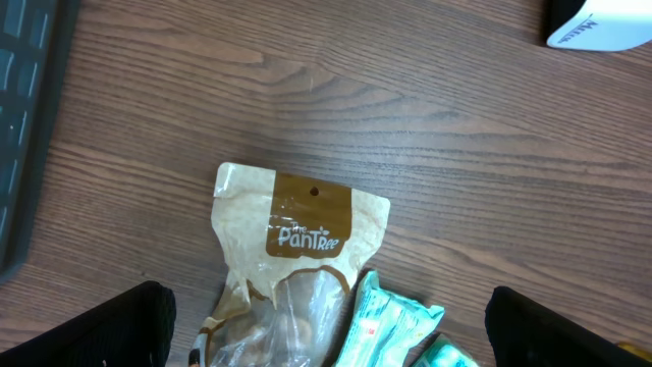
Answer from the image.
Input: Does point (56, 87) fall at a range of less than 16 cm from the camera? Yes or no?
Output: No
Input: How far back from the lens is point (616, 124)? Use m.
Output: I'd estimate 0.318 m.
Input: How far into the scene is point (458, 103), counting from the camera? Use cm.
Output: About 30.8 cm from the camera.
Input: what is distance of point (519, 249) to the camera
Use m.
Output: I'd estimate 0.317 m.
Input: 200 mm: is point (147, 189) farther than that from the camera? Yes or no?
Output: Yes
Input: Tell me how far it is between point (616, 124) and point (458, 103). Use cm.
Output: Roughly 16.0 cm.
